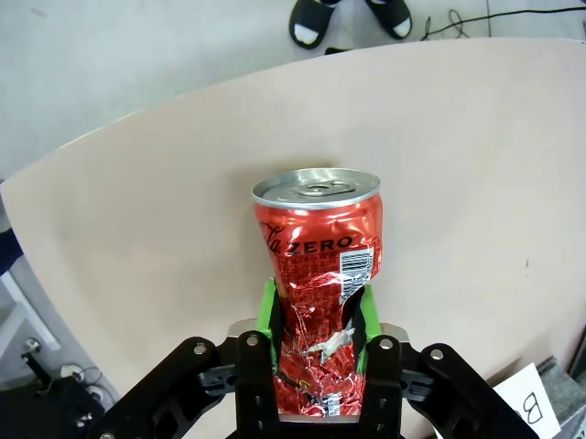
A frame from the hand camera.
I want to know how far the red can at column 318, row 265 is from the camera.
[A] 119 millimetres
[B] 684 millimetres
[C] 382 millimetres
[D] 213 millimetres
Answer: [A]
Which is farther away in this picture, the surface at column 254, row 298 or the surface at column 343, row 294?
[A] the surface at column 343, row 294
[B] the surface at column 254, row 298
Answer: [B]
How far from the red can at column 318, row 265 is the surface at column 546, row 156?
[A] 91 millimetres
[B] 224 millimetres
[C] 143 millimetres
Answer: [B]
What's the z-distance of the surface at column 245, row 95 from the camera?
[A] 43 millimetres
[B] 119 millimetres
[C] 72 millimetres
Answer: [B]
Which is at a greater distance from the camera, the surface at column 301, row 340 or the surface at column 546, row 156?
[A] the surface at column 546, row 156
[B] the surface at column 301, row 340
Answer: [A]
Checking: how far is the surface at column 163, row 270 from my camera right now?
[A] 550 millimetres
[B] 276 millimetres
[C] 139 millimetres
[D] 70 millimetres
Answer: [C]
At what distance from the camera does the surface at column 534, row 245 appear?
[A] 367 millimetres
[B] 93 millimetres
[C] 232 millimetres
[D] 147 millimetres
Answer: [C]
